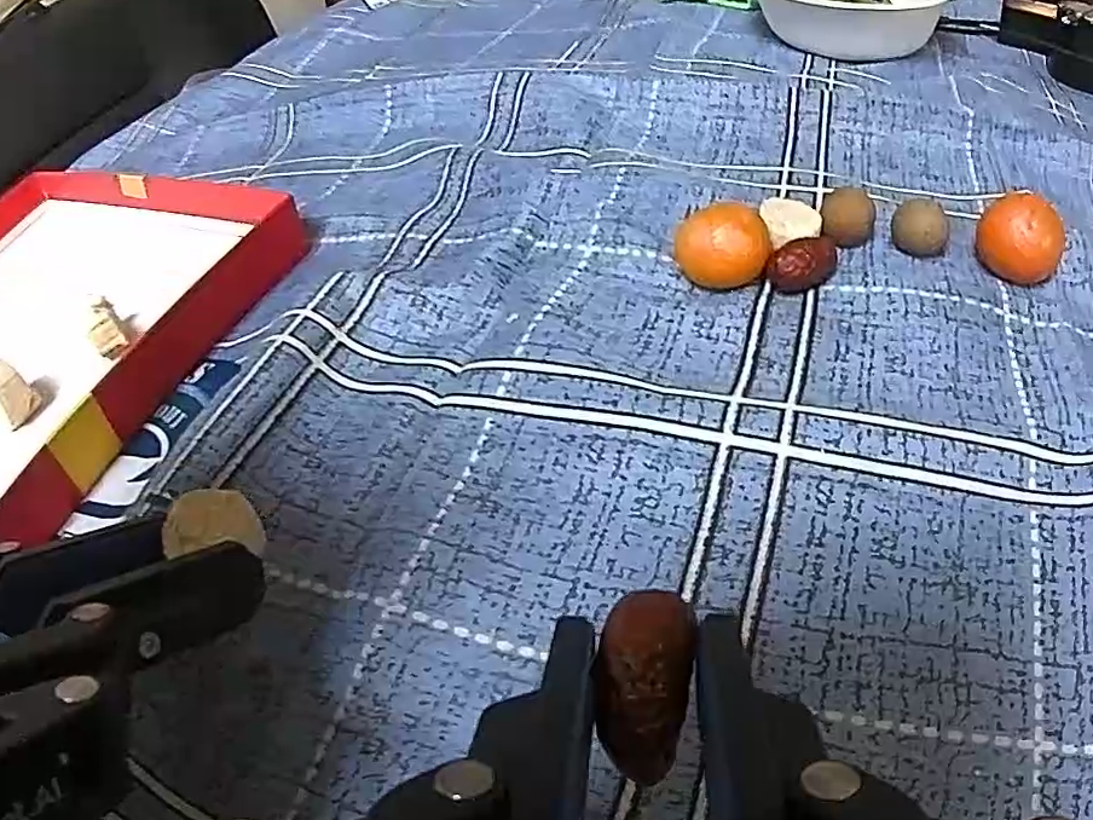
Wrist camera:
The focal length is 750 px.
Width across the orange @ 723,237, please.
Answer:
1.2 inches
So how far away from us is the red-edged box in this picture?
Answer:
11.5 inches
